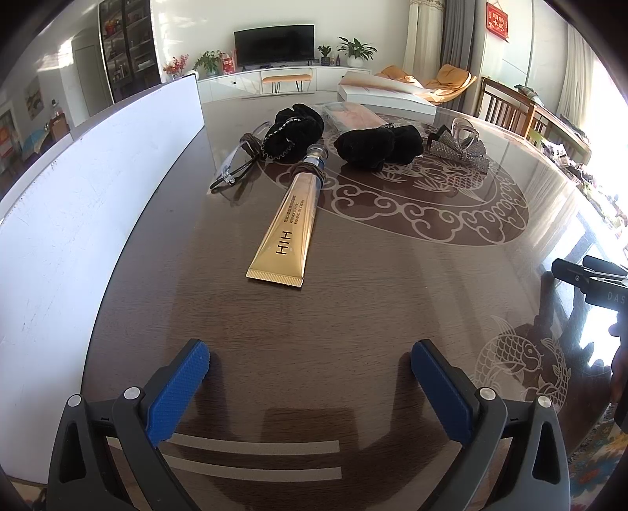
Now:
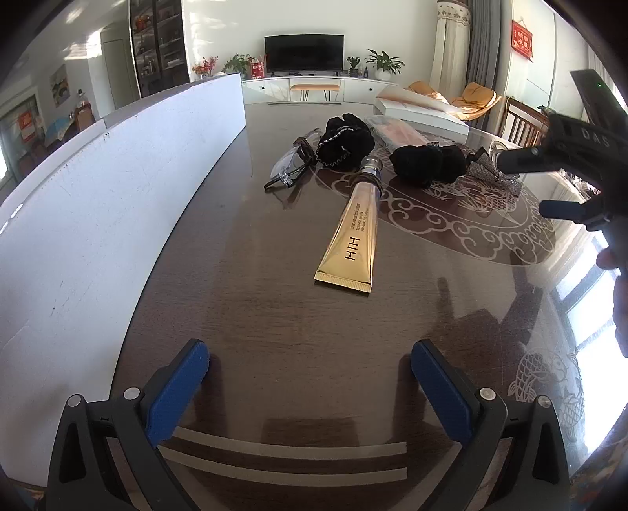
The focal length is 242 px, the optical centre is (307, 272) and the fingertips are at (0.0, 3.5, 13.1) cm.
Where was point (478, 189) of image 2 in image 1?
[438, 168]
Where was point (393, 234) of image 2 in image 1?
[333, 222]
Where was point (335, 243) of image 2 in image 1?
[268, 239]
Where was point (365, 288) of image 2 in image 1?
[296, 282]
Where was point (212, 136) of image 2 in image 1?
[165, 142]
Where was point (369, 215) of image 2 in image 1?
[305, 206]
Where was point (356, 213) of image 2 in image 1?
[291, 206]
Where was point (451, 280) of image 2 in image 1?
[397, 267]
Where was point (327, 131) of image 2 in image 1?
[275, 124]
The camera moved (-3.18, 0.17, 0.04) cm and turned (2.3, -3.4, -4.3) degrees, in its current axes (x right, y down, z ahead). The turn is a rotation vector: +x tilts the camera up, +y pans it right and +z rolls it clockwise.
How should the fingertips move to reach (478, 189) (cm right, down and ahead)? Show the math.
In image 1: (438, 168)
Lens distortion: too large to triangulate
Depth by eye ≈ 22.4 cm
Right of the camera ≈ 20.5 cm
Down from the camera ≈ -10.0 cm
Offset = (right, down, depth) − fingertips = (20.5, -10.0, 22.4) − (0.0, 3.5, 13.1) = (20.5, -13.5, 9.3) cm
Between the fingers? no
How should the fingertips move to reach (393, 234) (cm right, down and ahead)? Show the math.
In image 1: (333, 222)
Lens distortion: too large to triangulate
Depth by eye ≈ 16.9 cm
Right of the camera ≈ 6.3 cm
Down from the camera ≈ -2.9 cm
Offset = (right, down, depth) − fingertips = (6.3, -2.9, 16.9) − (0.0, 3.5, 13.1) = (6.3, -6.4, 3.8) cm
Between the fingers? no
